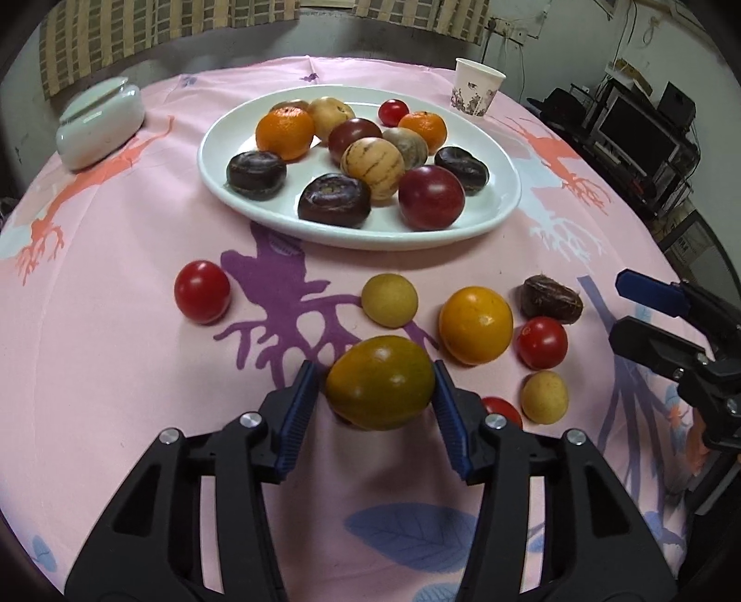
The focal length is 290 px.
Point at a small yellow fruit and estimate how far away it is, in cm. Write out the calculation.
Location: (389, 299)
Edge pixels: (364, 285), (414, 315)
Apparent size = sqrt((414 - 364)**2 + (315 - 285)**2) = 58 px
Real size ~ 2.7 cm
Distance = focal length * real size / apparent size = 290 * 2.7 / 58 = 13.5 cm
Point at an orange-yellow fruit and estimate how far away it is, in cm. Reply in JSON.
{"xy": [476, 324], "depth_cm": 11.8}
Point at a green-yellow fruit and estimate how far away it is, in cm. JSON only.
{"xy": [380, 382], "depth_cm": 9.7}
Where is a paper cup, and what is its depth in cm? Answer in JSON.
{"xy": [477, 93], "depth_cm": 28.9}
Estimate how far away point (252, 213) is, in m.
0.126
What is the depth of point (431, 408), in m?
0.123
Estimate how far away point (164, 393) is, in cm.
10.3
